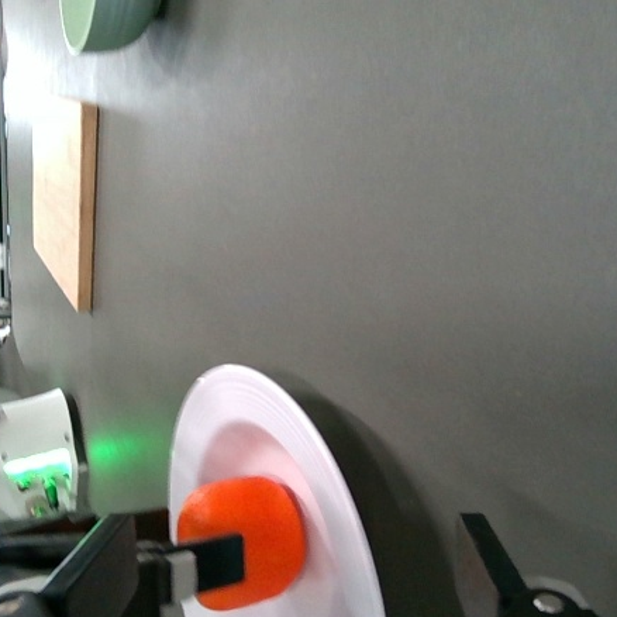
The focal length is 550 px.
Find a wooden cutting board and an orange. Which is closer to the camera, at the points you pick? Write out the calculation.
Wooden cutting board: at (65, 127), depth ≈ 64.4 cm
Orange: at (255, 507), depth ≈ 28.1 cm
Compare the depths: 28.1 < 64.4
Answer: orange
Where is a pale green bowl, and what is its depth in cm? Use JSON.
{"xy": [96, 24], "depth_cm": 39.1}
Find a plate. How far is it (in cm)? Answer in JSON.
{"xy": [240, 426], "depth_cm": 29.6}
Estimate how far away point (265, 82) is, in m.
0.308
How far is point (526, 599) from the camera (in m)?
0.107
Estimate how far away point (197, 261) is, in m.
0.396
